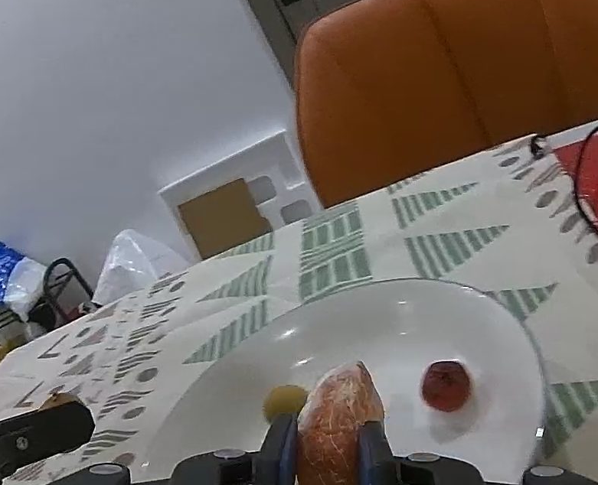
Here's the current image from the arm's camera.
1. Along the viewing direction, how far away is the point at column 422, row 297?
about 30.0cm
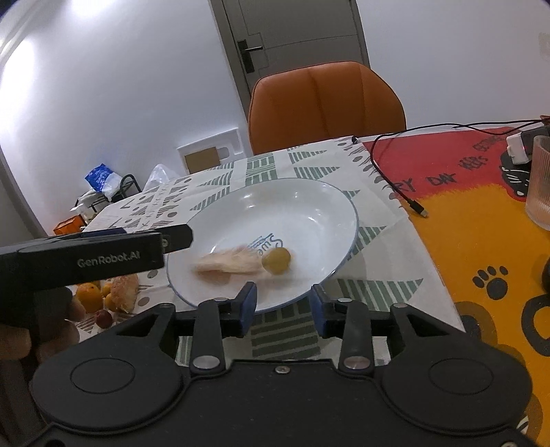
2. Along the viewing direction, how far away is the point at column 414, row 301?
about 19.0cm
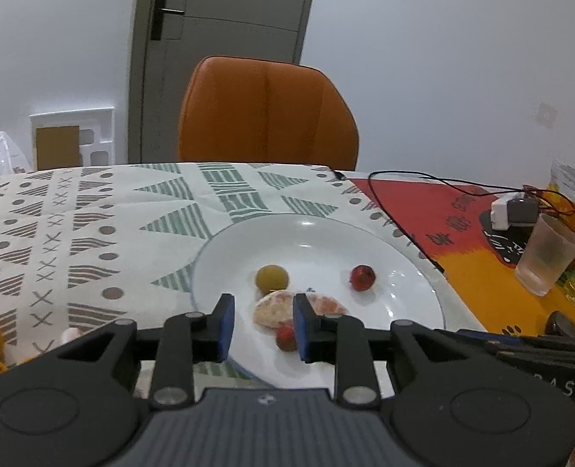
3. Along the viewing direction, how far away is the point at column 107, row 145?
about 139.3cm
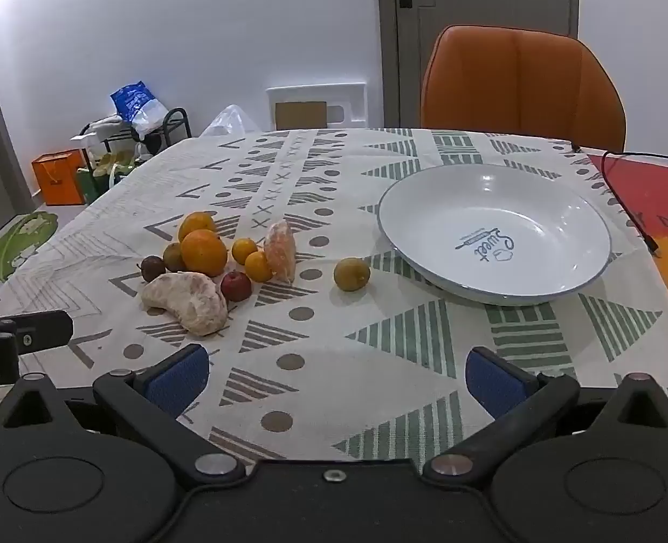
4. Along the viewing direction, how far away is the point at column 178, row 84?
about 176.8cm
